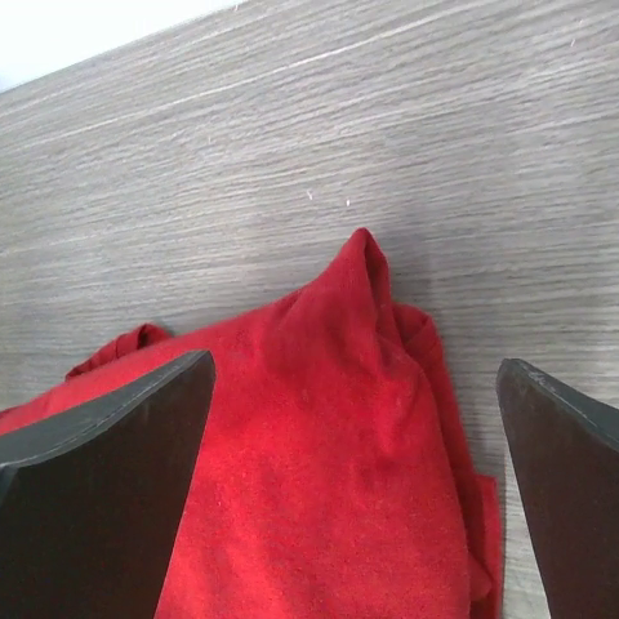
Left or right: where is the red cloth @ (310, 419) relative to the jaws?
left
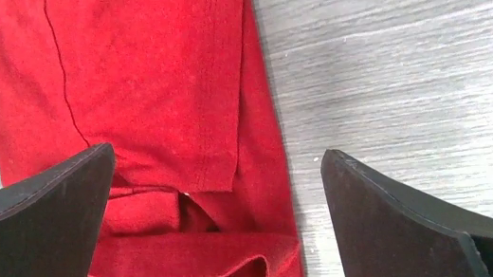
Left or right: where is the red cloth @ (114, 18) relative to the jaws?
left
